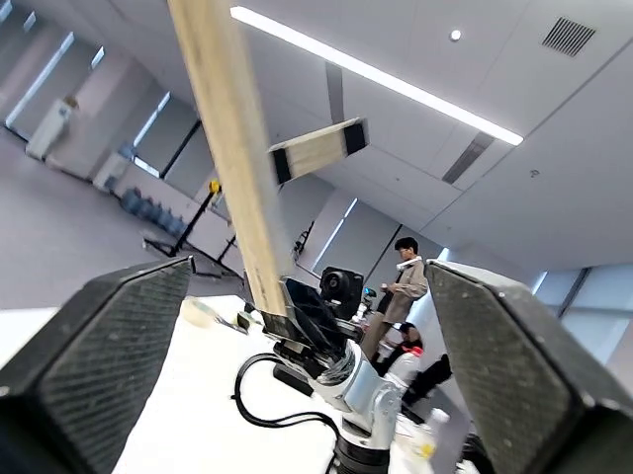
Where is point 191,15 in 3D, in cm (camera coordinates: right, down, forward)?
(-6.0, -11.6, 14.6)

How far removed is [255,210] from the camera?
194 millimetres

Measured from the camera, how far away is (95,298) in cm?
6.0

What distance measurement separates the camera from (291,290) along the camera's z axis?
214 millimetres

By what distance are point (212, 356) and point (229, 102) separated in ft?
2.540

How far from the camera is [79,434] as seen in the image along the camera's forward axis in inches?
1.96

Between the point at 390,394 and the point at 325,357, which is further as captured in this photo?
the point at 390,394

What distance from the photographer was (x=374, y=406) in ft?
0.963

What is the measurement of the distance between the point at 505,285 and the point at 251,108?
0.168 m

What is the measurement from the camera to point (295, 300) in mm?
215

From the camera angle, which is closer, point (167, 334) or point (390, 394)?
point (167, 334)

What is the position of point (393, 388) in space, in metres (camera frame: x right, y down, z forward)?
(0.082, 0.144, 0.317)

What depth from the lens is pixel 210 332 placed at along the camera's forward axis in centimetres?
95.3

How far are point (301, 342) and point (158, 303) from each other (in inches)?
6.71

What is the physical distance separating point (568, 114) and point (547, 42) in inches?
20.71

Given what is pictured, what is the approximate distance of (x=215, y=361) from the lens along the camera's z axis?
2.609 ft

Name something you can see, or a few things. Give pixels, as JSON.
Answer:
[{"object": "crossbar", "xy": [316, 148]}]

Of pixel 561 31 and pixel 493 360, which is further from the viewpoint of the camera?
pixel 561 31
